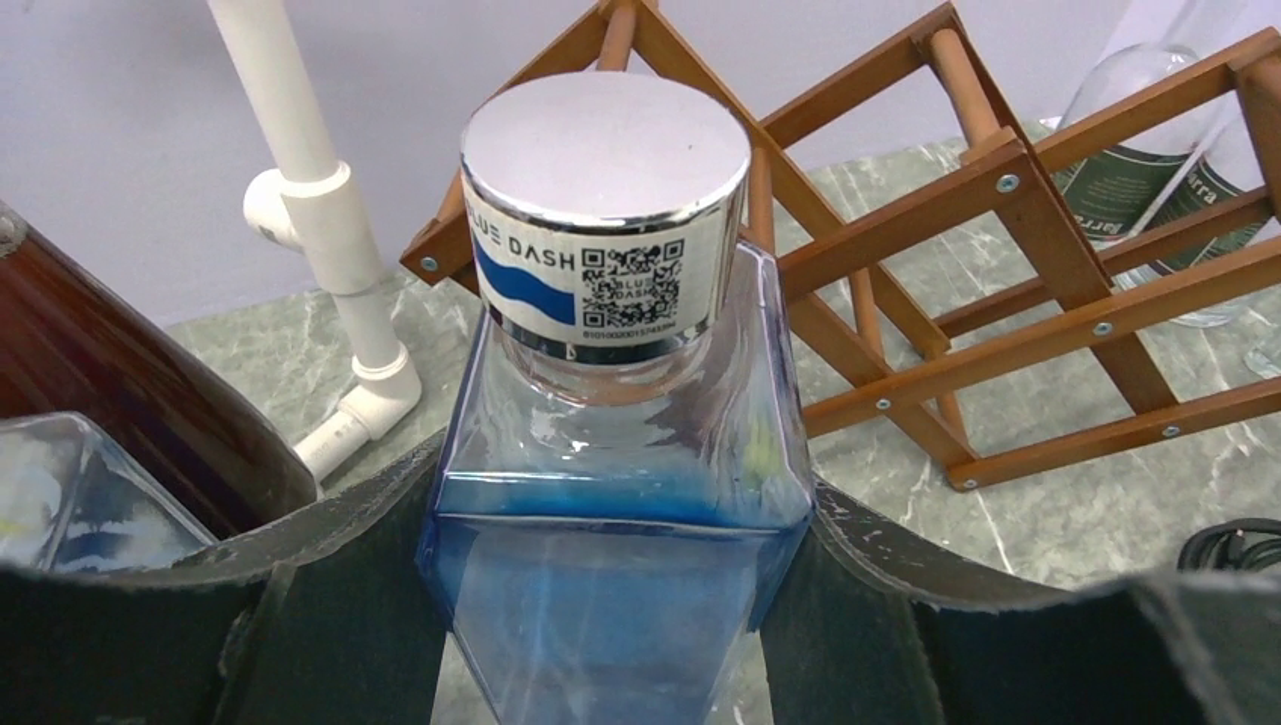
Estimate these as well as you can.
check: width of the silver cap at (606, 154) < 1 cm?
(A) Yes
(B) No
B
